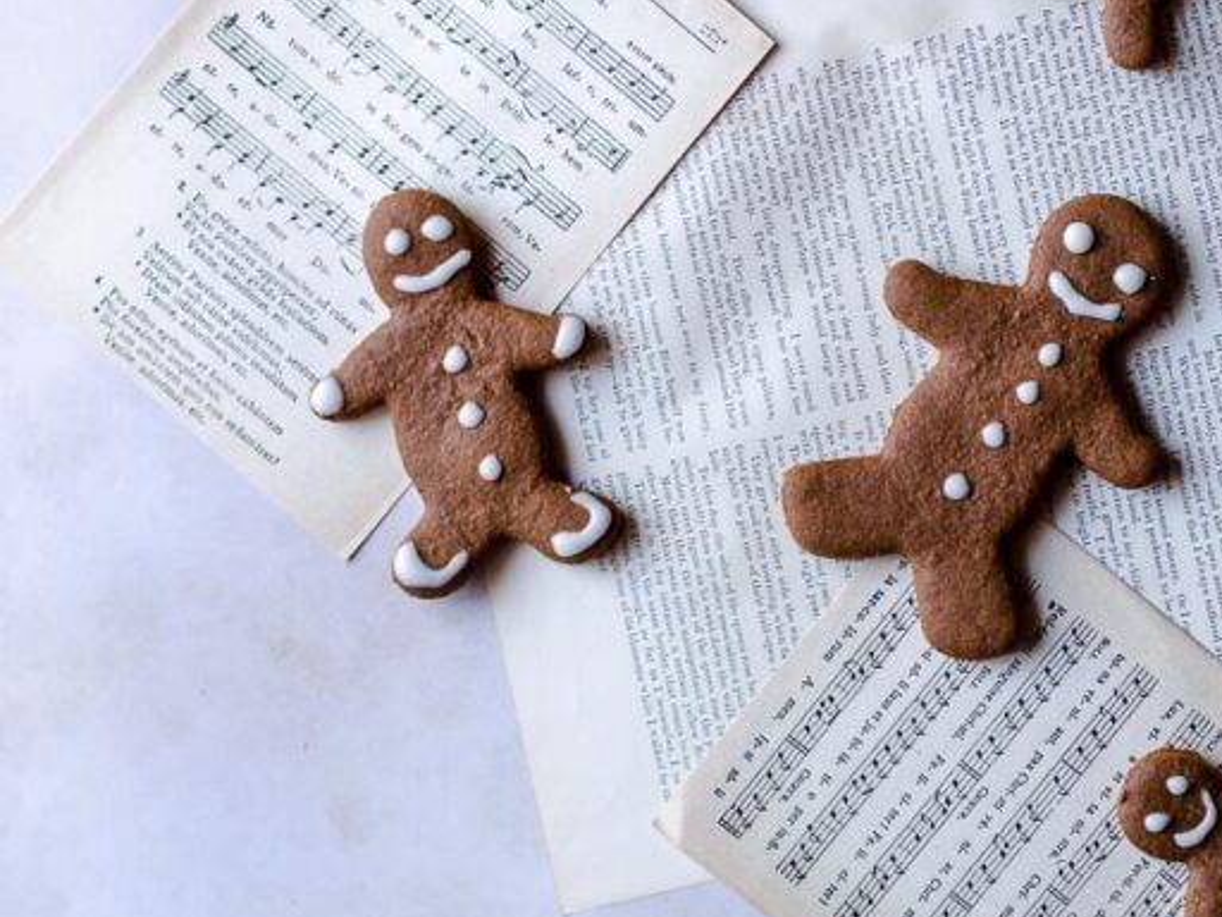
I'd like the real length of the gingerbread man cookie near 998,419, please. Tell me briefly.
=> Around 4.1 inches long.
Am I right that the gingerbread man cookie near 998,419 is wider than 5 inches? (yes/no)
=> no
